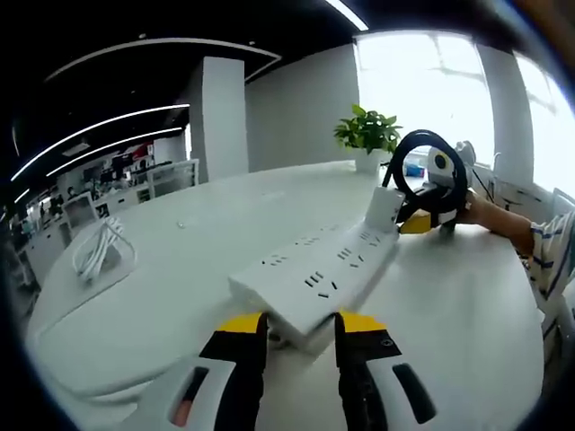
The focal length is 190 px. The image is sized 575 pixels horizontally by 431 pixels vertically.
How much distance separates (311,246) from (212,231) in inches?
8.60

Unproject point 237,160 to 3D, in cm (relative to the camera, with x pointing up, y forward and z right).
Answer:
(102.4, 273.3, -89.9)

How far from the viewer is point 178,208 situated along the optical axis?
484 millimetres

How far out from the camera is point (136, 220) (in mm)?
417

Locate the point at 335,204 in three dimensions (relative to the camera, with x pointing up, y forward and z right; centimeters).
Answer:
(4.9, 41.6, 8.9)

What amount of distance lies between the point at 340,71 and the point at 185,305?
2.837m

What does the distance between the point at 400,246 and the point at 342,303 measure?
0.521 ft

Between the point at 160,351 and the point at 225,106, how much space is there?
301.4 centimetres

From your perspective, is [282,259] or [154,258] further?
[154,258]

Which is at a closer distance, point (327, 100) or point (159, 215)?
point (159, 215)

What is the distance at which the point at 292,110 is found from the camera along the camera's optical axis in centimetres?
262.1

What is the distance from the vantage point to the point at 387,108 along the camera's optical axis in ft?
5.742

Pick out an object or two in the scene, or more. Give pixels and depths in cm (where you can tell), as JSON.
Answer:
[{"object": "potted plant", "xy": [369, 134], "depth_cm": 78.1}, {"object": "white power strip", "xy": [314, 275], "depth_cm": 13.3}, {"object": "white charger", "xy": [384, 207], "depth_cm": 20.6}, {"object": "black coiled cable", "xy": [429, 136]}, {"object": "white desk", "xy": [197, 269], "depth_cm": 20.6}]

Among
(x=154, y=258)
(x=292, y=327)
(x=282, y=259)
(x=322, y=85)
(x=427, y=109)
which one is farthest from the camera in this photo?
(x=322, y=85)

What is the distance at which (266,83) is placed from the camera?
273.2cm

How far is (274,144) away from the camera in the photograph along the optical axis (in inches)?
123.00

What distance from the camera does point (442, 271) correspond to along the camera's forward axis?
0.551 feet

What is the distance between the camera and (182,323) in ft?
0.423
